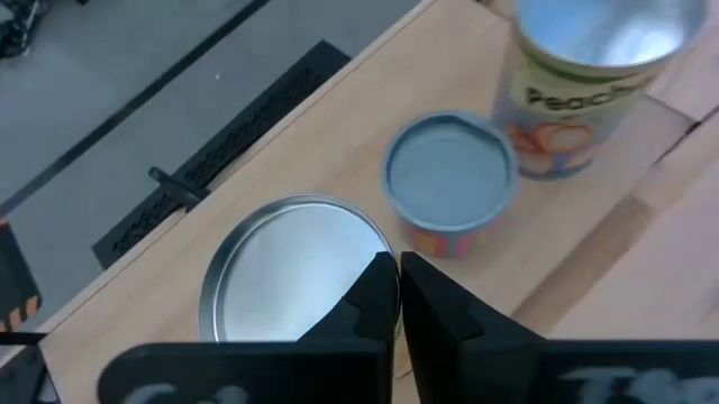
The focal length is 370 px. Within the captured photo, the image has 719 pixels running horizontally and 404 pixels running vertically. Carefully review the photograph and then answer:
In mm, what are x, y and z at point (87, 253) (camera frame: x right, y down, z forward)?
(-1009, 174, 1316)

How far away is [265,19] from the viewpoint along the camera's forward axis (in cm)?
158.3

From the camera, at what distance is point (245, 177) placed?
0.264 metres

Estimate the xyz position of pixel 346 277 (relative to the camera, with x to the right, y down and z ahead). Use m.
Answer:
(-0.006, 0.024, 0.123)

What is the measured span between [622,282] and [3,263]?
1908mm

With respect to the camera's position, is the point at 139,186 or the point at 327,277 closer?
the point at 327,277

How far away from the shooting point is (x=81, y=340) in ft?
0.787

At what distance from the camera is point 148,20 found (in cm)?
173.1

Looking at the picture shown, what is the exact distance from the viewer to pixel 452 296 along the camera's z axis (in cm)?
7.5

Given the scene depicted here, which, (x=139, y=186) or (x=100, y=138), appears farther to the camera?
(x=100, y=138)

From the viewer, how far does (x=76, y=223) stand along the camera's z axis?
4.504ft

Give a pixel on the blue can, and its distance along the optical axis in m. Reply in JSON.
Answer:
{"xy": [449, 181], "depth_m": 0.177}

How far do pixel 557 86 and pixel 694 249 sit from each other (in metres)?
0.175

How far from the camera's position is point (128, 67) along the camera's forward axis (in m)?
1.635

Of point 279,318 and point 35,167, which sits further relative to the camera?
point 35,167

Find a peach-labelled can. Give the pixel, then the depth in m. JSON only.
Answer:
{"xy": [591, 79], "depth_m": 0.141}

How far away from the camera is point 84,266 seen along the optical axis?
130.0 centimetres

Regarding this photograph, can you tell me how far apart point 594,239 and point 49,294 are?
1675 mm

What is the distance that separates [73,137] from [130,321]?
1739 mm
